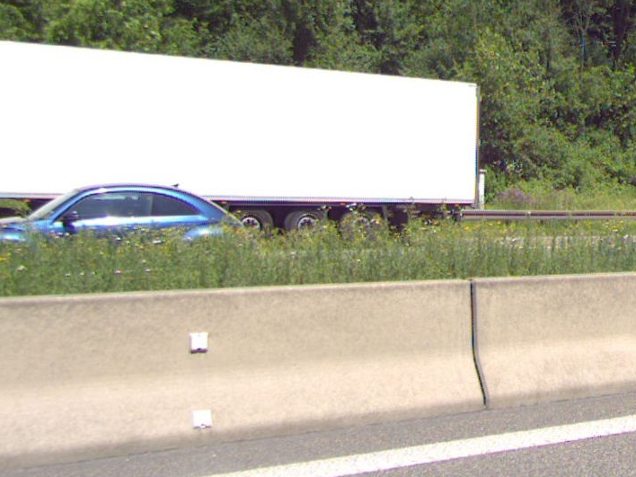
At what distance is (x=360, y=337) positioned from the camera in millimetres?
5767

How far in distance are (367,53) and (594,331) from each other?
34.1m

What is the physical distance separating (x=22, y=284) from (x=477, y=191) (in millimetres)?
17327

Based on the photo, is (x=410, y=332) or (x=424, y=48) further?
(x=424, y=48)

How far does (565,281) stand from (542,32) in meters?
34.9

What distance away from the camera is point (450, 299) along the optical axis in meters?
5.98

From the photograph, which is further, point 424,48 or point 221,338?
point 424,48

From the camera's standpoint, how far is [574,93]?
127 ft

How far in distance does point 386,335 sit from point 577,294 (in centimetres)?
151

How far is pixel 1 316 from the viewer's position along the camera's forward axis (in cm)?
518

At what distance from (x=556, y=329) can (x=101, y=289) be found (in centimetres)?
303

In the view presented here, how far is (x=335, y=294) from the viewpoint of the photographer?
18.8 ft

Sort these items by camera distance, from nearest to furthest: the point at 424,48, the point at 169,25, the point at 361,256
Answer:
the point at 361,256
the point at 169,25
the point at 424,48

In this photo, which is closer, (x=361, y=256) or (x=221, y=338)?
(x=221, y=338)

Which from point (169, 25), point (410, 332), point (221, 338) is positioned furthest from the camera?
point (169, 25)

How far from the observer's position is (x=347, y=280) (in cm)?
597

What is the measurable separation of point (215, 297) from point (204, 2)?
106 ft

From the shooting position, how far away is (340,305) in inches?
223

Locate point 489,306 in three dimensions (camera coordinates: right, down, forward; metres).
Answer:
(1.16, 0.46, 6.00)

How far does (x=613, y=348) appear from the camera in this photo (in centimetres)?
634

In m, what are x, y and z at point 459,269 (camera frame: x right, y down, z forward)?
(1.07, 0.23, 6.66)

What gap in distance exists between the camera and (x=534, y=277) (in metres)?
6.19

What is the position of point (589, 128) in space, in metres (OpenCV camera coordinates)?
(12.51, -4.88, 39.50)
